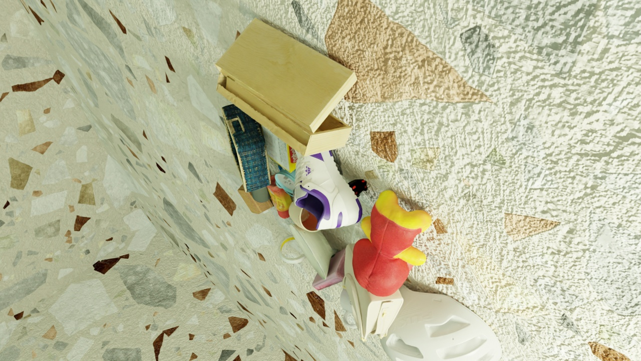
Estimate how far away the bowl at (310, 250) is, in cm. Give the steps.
Edges: (291, 224), (325, 278)
True span: about 17.0 cm
Span in pixels = sqrt((325 - 291)^2 + (278 - 224)^2) = 64 px
Focal length: about 460 px
Distance from the camera = focal length * true span / span in pixels = 460 * 17.0 / 64 = 122.2 cm
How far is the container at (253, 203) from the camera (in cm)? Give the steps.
Edges: (238, 188), (272, 206)
True span: about 11.9 cm
Span in pixels = sqrt((272 - 238)^2 + (206 - 188)^2) = 38 px
Distance from the camera = focal length * true span / span in pixels = 460 * 11.9 / 38 = 144.1 cm
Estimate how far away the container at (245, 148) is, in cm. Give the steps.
Edges: (231, 104), (257, 189)
True span: about 22.0 cm
Span in pixels = sqrt((257 - 231)^2 + (189 - 104)^2) = 89 px
Distance from the camera = focal length * true span / span in pixels = 460 * 22.0 / 89 = 113.7 cm
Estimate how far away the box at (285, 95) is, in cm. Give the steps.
Edges: (226, 50), (347, 140)
True span: about 27.8 cm
Span in pixels = sqrt((347 - 226)^2 + (140 - 50)^2) = 151 px
Distance from the camera = focal length * true span / span in pixels = 460 * 27.8 / 151 = 84.7 cm
